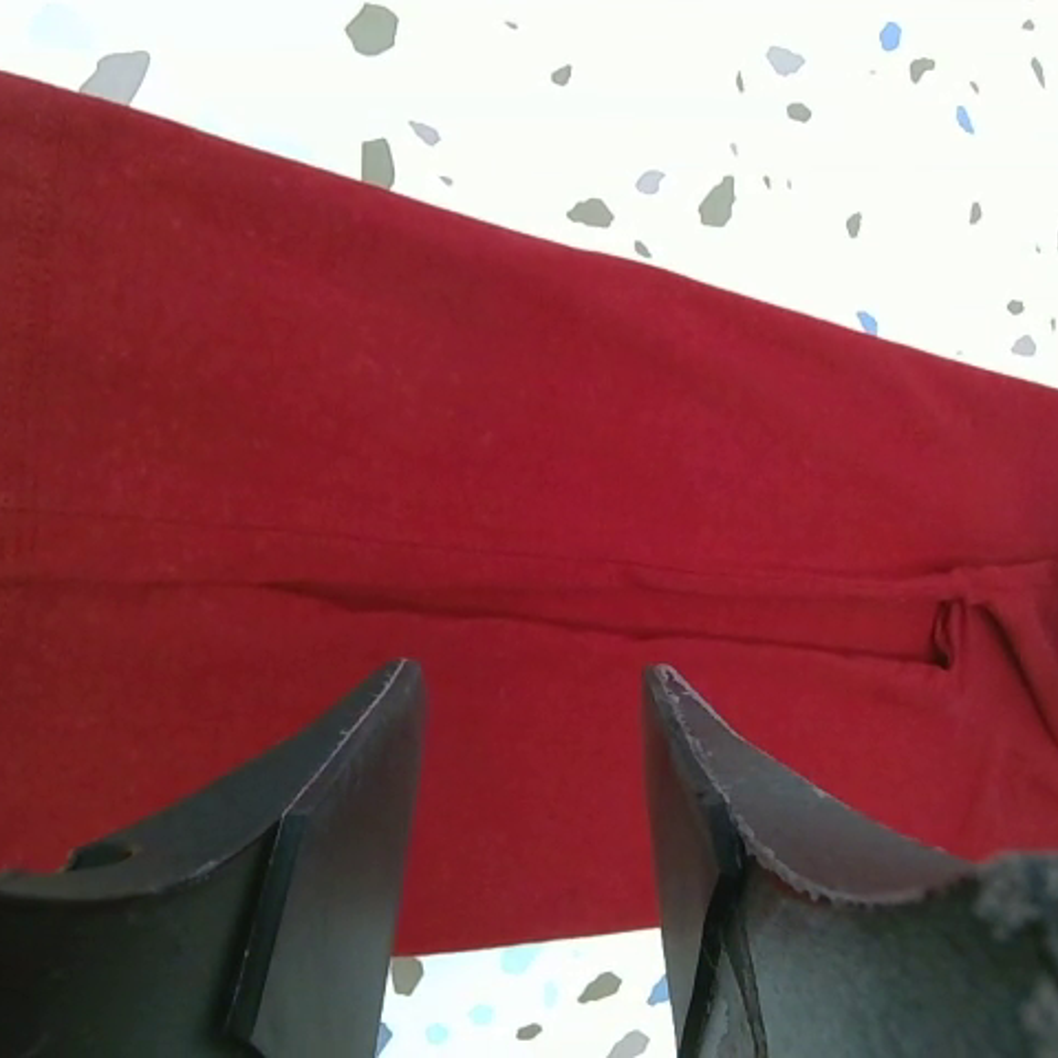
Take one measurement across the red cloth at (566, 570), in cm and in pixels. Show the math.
Actual span ~ 24.6 cm
Edges: (504, 942), (618, 262)
Span in pixels = sqrt((618 - 504)**2 + (942 - 262)**2) = 689 px
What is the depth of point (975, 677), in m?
0.414
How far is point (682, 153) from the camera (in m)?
0.324
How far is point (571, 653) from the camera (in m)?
0.308
